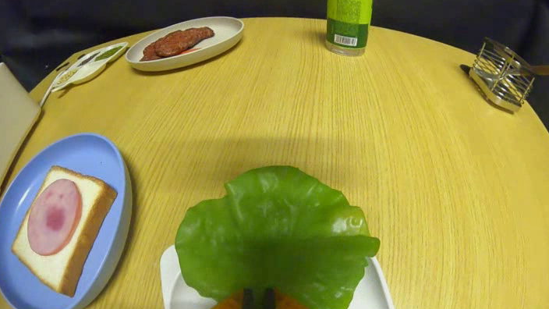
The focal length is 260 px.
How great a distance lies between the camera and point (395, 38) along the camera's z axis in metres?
0.42

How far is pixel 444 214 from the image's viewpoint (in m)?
0.18

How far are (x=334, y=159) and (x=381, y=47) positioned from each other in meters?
0.30

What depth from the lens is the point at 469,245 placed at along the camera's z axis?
6.19 inches

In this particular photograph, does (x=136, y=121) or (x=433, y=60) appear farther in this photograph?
(x=433, y=60)

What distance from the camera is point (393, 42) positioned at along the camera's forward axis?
40.2cm

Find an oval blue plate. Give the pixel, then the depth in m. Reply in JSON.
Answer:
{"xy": [99, 163], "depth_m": 0.212}

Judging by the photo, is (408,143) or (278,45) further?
(278,45)

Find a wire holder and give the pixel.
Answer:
(502,75)

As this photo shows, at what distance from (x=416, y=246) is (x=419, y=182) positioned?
67 millimetres

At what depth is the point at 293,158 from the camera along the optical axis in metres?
0.22

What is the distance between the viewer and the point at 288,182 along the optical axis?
0.17 m

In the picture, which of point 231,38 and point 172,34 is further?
point 172,34

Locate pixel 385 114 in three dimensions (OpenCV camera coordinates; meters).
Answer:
(0.120, -0.054, 0.259)

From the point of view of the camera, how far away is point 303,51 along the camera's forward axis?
35.9 centimetres

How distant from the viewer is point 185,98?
28.7 cm

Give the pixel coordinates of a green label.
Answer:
[350, 3]

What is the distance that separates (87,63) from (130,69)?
0.16m

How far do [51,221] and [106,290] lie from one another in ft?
0.27

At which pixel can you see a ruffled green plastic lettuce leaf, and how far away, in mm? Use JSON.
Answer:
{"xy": [276, 237], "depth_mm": 153}

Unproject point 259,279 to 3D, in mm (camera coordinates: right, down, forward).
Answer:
(-9, 86, 136)
